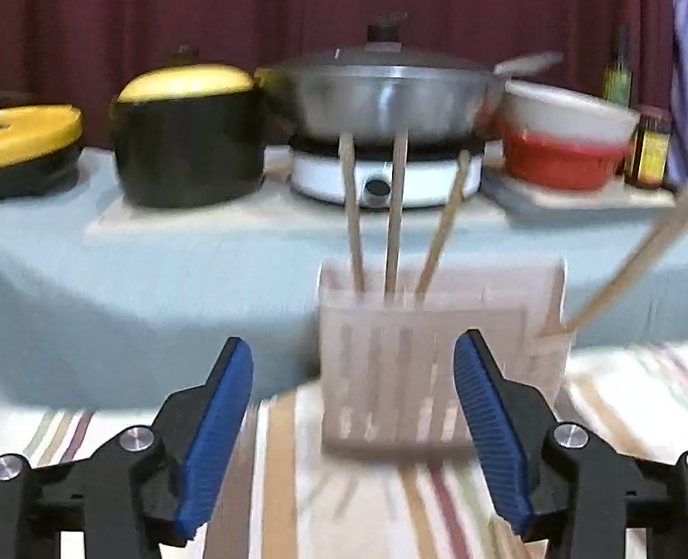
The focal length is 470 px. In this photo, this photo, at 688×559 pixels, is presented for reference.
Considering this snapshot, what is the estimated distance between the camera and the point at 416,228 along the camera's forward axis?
1.716ft

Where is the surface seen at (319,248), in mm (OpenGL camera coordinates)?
(-27, 34, -508)

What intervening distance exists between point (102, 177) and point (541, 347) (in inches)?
26.80

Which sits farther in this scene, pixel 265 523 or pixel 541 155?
pixel 541 155

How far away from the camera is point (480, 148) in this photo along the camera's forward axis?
1.815 feet

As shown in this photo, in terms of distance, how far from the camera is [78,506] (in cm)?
6.6

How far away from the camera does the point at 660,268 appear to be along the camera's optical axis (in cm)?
48.8

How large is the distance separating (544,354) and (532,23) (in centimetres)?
85.6

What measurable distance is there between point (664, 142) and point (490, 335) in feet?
1.781

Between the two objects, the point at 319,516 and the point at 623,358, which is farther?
the point at 623,358

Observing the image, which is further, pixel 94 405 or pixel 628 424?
pixel 94 405

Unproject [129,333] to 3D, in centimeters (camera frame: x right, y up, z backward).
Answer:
(-22.3, -6.0, -44.9)

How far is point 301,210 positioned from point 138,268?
0.209 meters

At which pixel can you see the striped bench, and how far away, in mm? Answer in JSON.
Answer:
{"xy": [385, 556], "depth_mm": 266}

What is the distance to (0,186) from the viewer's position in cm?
47.8

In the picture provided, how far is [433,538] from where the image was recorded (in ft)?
0.911

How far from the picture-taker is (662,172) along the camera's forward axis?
23.47 inches

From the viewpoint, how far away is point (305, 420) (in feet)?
1.289
